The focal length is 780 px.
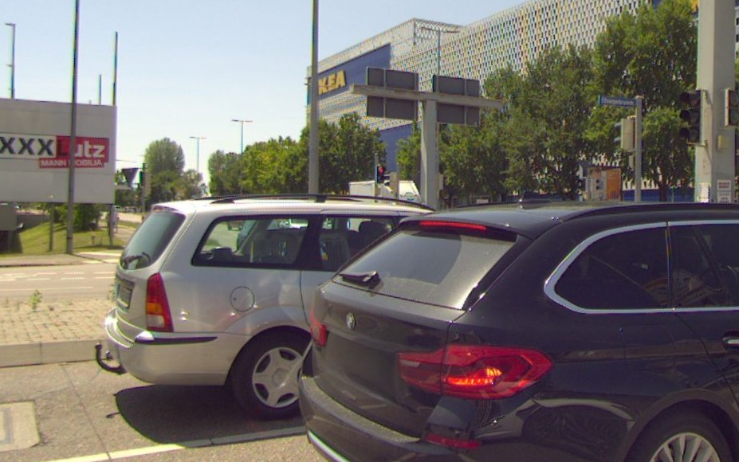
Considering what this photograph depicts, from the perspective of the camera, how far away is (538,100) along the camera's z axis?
71.3 meters

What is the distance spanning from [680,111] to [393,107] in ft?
58.8

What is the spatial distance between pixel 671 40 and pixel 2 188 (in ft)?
163

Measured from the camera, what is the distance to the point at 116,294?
5.64 m

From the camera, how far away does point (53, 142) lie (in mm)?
35340

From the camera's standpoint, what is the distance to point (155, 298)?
514cm

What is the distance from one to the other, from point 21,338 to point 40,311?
1.99 metres

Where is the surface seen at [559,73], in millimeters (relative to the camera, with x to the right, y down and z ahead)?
(18092, -14360, 72800)

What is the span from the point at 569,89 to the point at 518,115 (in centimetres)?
584

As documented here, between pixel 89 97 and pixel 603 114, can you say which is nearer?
pixel 89 97

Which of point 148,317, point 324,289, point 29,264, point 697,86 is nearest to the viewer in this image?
point 324,289

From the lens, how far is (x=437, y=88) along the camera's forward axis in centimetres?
2916

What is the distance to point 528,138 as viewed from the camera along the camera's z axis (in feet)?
237

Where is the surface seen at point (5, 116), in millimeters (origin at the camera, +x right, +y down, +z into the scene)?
(-15343, -4704, 34703)

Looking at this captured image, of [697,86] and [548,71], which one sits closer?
[697,86]

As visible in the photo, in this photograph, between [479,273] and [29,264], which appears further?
[29,264]

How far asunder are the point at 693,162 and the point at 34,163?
3023 cm

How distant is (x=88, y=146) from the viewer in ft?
118

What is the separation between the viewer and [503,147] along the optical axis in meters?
73.7

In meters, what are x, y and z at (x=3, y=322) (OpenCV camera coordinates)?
(-3.78, 0.90, 8.62)

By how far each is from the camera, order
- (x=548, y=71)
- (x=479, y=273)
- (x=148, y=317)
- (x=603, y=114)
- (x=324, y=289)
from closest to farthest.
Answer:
(x=479, y=273) → (x=324, y=289) → (x=148, y=317) → (x=603, y=114) → (x=548, y=71)

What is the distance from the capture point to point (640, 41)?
59.5 metres

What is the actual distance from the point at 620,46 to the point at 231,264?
63879 millimetres
